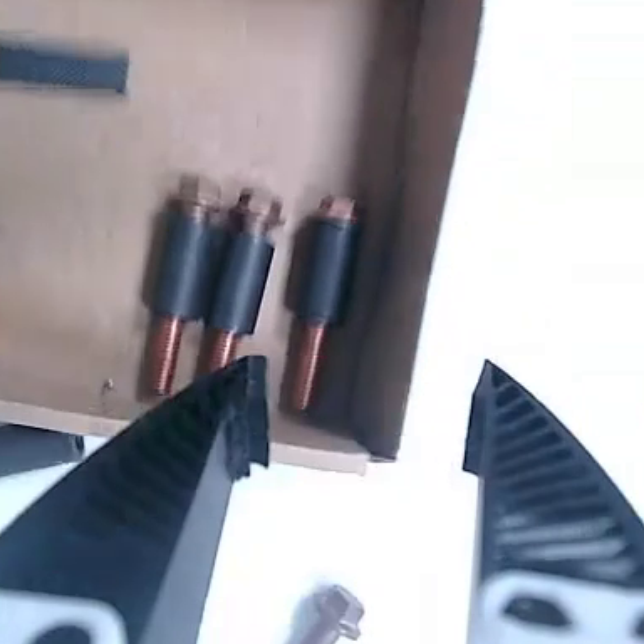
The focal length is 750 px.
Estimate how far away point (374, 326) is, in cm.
26.3
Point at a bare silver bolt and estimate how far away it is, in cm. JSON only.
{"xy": [324, 628], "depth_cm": 25.2}
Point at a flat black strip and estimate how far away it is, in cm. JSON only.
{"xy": [59, 66], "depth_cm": 27.2}
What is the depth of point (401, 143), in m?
0.277
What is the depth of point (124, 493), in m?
0.097
